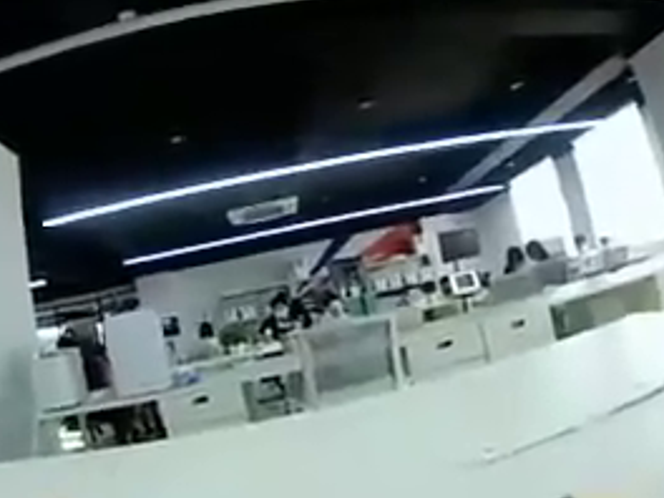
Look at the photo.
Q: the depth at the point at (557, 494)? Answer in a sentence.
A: Its depth is about 37 centimeters.
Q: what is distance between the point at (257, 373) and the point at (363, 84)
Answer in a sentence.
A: That's roughly 263 centimeters.
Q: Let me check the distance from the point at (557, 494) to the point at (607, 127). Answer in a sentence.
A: That's roughly 621 centimeters.
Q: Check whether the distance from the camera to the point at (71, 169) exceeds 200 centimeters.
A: yes
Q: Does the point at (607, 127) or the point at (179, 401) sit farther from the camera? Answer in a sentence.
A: The point at (607, 127) is deeper.
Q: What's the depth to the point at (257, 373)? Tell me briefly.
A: Somewhere near 248 centimeters.
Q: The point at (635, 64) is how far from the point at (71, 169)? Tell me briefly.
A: About 530 centimeters apart.
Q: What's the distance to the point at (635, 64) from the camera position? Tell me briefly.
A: Depth: 439 centimeters.
